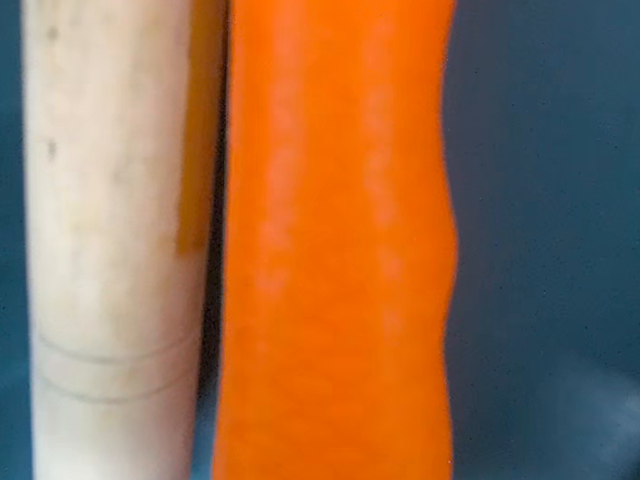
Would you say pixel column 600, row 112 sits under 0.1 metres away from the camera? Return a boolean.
true
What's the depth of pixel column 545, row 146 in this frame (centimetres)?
7.4 centimetres
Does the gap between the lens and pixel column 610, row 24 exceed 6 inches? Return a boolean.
false
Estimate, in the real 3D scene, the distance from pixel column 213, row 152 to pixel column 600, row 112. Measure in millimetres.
46 millimetres
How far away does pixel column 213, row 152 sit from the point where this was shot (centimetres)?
7.6 centimetres
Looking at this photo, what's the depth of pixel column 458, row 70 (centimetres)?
7.3 centimetres
